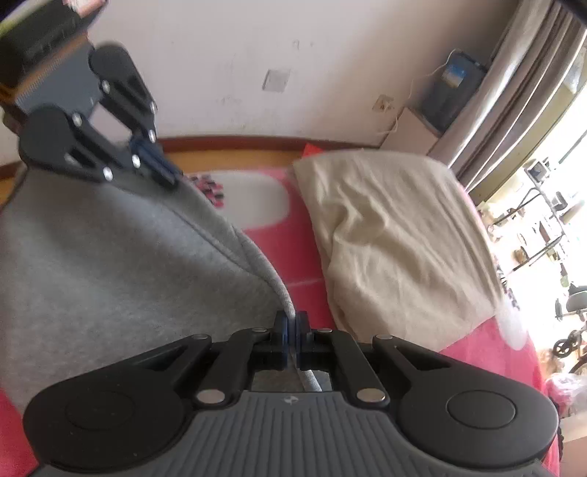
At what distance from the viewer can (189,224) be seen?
0.178 m

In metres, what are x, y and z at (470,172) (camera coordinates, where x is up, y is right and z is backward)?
(0.393, 0.853, -1.091)

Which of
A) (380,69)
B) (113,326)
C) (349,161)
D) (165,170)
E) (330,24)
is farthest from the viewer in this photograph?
(380,69)

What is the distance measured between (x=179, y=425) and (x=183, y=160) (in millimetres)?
1073

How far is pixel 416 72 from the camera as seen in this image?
38.38 inches

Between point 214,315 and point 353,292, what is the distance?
0.102 m

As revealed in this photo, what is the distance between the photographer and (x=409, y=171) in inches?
11.12

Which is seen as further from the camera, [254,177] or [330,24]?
[330,24]

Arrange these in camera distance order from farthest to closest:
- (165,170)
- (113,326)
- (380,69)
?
(380,69)
(165,170)
(113,326)

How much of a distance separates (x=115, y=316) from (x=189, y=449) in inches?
5.31

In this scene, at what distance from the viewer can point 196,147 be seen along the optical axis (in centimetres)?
100.2

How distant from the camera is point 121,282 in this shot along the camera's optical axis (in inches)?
5.99

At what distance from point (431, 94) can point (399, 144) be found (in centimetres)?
32.0

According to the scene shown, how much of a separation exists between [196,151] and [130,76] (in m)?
0.925

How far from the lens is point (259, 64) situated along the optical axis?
851 mm

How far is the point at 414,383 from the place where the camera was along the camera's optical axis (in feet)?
0.192

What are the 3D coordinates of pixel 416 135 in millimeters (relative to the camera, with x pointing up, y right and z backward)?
(562, 582, -1126)

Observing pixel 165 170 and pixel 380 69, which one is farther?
pixel 380 69

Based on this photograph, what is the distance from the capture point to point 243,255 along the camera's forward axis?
0.172 metres

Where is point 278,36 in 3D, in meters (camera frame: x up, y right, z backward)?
(0.779, -0.057, -0.759)

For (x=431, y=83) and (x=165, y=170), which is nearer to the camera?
(x=165, y=170)

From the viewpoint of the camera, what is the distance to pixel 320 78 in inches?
37.93

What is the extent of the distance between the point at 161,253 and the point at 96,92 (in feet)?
0.438
